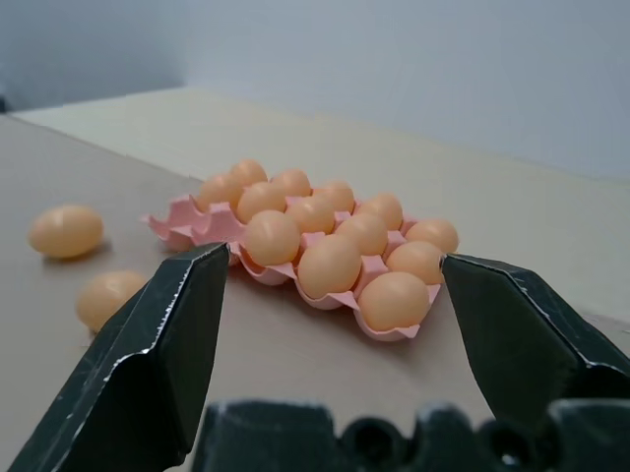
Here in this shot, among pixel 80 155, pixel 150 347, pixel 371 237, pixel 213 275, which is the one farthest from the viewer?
pixel 80 155

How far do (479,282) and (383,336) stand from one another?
0.174 m

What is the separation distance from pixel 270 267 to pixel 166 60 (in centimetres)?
77.4

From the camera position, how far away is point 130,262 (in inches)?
12.21

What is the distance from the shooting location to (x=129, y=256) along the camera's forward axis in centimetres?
31.6

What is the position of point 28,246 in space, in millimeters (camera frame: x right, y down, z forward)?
(-231, 11, 315)

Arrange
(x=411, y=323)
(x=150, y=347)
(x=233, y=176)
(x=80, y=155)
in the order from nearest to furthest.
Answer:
(x=150, y=347) < (x=411, y=323) < (x=233, y=176) < (x=80, y=155)

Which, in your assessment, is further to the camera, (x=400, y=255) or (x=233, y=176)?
(x=233, y=176)

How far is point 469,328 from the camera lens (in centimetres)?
9.0

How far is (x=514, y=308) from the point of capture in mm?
72

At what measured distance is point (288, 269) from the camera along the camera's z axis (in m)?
0.264

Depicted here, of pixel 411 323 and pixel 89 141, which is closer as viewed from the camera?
pixel 411 323

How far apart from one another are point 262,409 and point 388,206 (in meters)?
0.293

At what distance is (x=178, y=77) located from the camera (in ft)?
2.832

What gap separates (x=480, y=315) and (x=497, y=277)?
0.43 inches

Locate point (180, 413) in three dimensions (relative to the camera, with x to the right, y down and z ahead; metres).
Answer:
(-0.021, 0.030, 0.064)

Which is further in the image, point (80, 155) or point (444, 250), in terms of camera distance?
point (80, 155)

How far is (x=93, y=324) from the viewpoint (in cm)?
23.5

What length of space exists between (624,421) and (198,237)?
0.938 feet

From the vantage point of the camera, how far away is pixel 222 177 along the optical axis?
0.350 meters

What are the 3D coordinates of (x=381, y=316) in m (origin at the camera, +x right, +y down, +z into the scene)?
(0.044, 0.051, 0.241)

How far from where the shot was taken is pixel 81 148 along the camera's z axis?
0.497 m

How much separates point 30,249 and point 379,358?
28.7 centimetres
